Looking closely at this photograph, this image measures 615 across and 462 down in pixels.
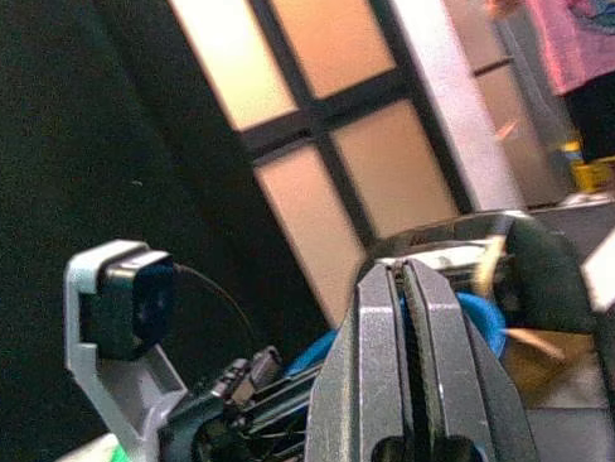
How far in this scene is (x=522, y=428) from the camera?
0.229ft

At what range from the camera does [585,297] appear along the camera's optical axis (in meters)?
0.639

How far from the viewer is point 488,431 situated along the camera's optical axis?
0.067m

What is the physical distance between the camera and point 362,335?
8.1 cm

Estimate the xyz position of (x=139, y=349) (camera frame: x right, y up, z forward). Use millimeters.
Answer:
(-69, -49, 217)

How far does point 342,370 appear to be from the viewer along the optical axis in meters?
0.078

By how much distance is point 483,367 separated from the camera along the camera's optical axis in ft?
0.251

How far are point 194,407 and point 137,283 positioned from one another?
5.6cm

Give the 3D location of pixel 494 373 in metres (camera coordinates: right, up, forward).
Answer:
(0.029, -0.022, 0.076)

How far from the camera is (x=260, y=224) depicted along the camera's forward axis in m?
0.868

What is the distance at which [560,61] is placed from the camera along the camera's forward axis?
52.49 inches

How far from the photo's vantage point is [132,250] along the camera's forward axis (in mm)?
231

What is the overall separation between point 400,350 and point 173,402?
0.584 feet

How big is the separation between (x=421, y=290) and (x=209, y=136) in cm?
79.6

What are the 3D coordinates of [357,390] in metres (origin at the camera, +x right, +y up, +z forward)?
(0.007, -0.023, 0.073)
